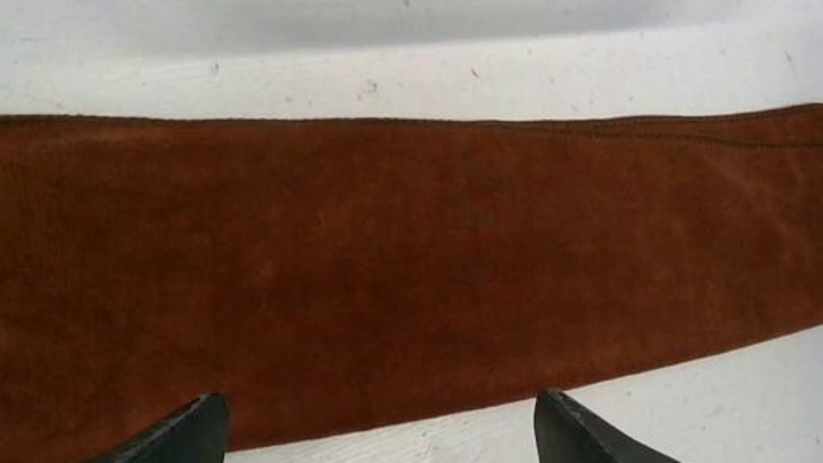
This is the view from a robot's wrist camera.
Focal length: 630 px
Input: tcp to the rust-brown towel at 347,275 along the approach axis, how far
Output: 12.2 centimetres
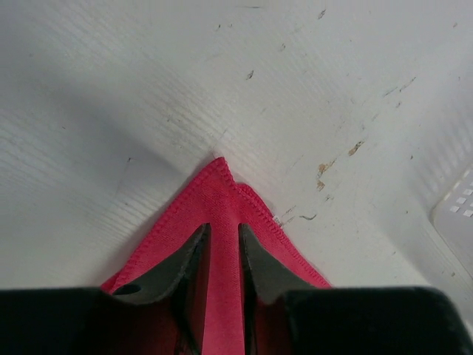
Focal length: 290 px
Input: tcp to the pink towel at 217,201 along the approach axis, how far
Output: 3.6 centimetres
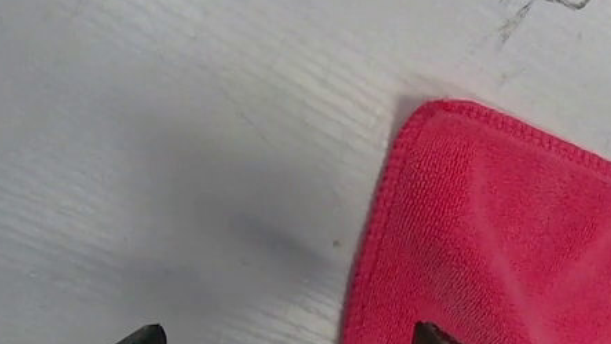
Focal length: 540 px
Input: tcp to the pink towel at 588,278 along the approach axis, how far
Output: 4.2 centimetres
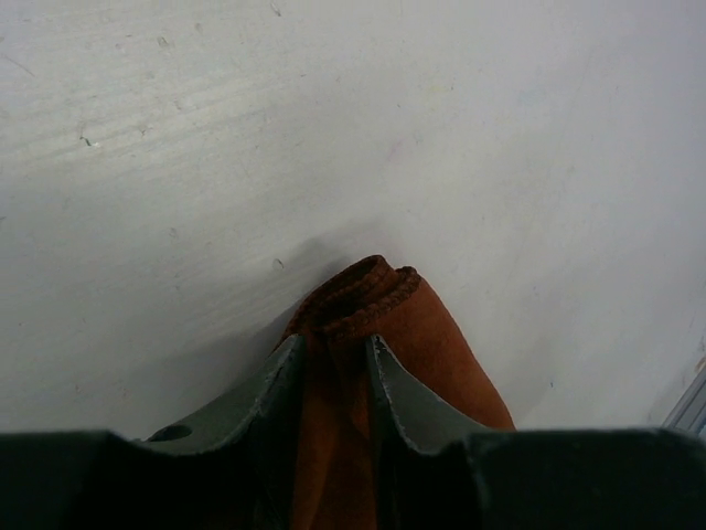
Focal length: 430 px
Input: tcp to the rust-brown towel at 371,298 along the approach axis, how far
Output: 2.2 centimetres
